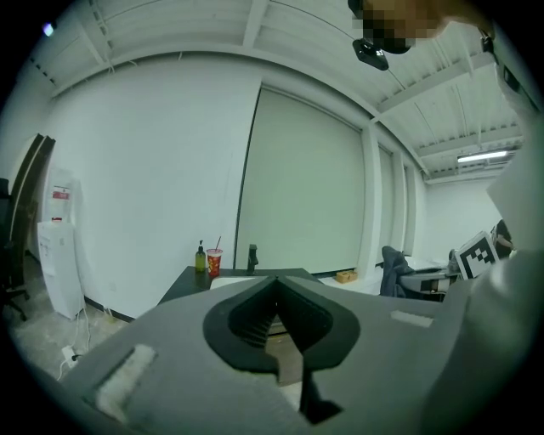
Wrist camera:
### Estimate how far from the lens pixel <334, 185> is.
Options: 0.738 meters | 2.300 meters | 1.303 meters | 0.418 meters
1.303 meters

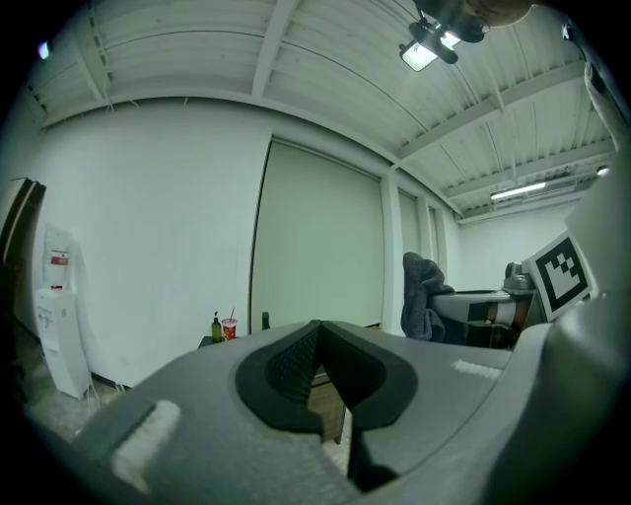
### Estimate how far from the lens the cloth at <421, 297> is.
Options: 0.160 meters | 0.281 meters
0.160 meters

